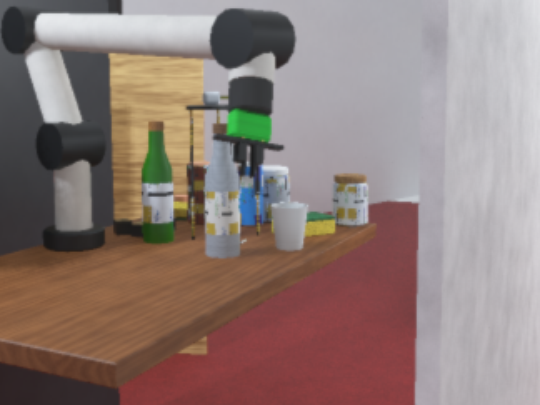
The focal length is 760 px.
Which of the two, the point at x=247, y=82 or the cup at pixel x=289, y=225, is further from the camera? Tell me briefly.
Probably the cup at pixel x=289, y=225.
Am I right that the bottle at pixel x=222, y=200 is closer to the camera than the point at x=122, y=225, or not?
yes
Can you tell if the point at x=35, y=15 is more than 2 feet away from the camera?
yes
